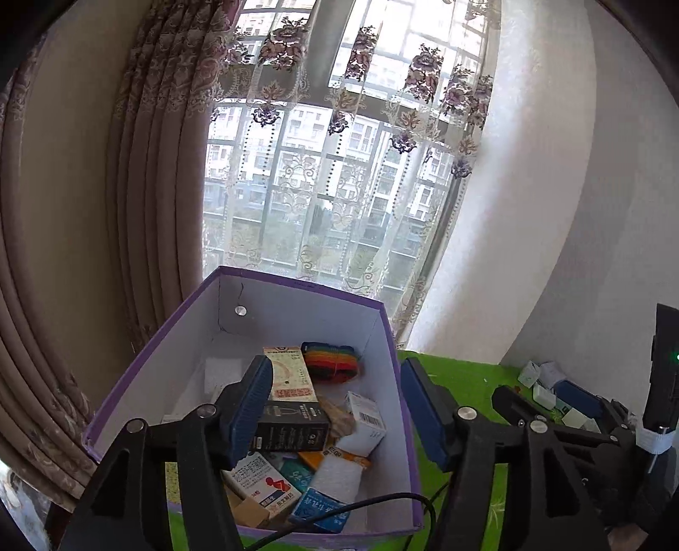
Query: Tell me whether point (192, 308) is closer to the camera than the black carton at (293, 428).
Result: No.
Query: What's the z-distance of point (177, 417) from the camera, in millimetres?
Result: That's 238mm.
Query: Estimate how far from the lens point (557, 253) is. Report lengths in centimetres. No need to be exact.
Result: The depth is 37cm.
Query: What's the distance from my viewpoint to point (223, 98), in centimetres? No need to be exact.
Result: Looks like 56cm.
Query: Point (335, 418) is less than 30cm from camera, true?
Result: Yes.
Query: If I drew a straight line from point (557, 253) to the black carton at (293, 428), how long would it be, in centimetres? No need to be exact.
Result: I get 53cm.
